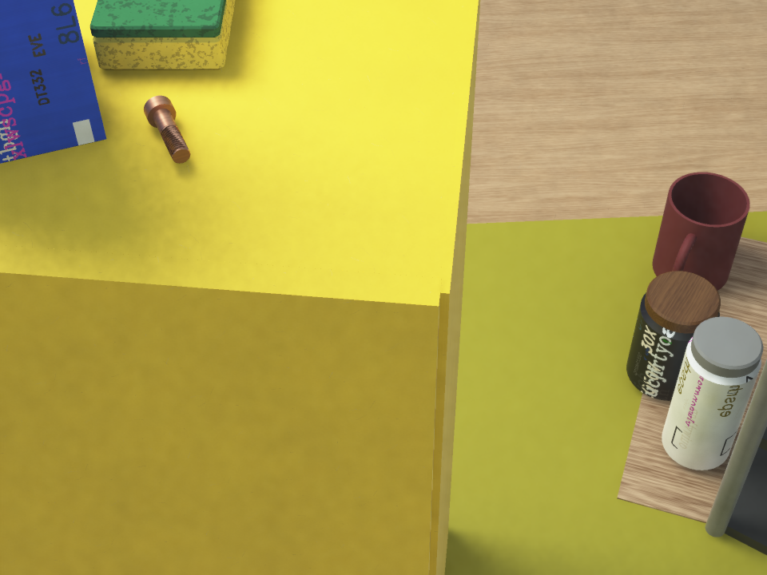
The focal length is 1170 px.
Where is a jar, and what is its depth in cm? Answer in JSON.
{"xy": [668, 330], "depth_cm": 104.2}
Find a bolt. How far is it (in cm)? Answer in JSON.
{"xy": [167, 127], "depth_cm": 48.6}
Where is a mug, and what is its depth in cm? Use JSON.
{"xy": [697, 239], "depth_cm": 114.5}
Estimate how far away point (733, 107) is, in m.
2.499
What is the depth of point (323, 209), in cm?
46.6
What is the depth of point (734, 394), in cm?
97.1
